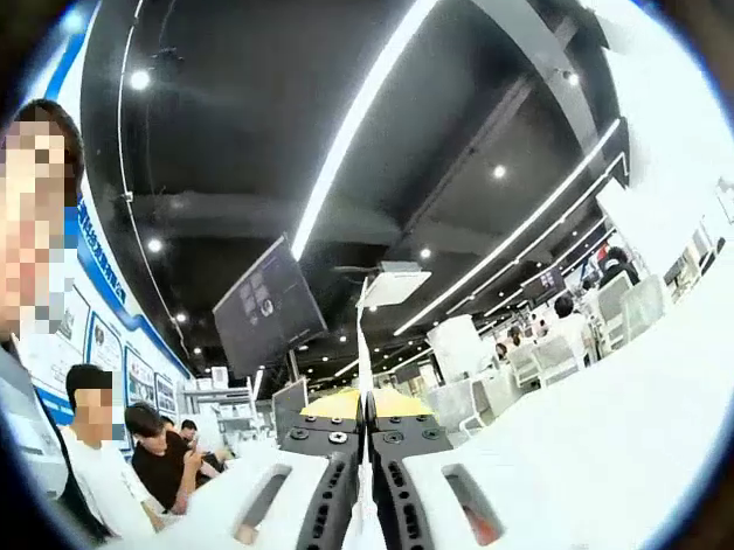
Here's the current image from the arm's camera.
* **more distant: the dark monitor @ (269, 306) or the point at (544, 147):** point at (544, 147)
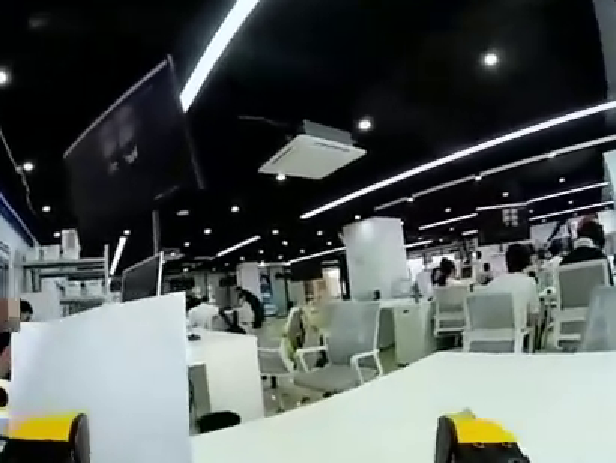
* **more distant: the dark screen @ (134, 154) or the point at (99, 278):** point at (99, 278)
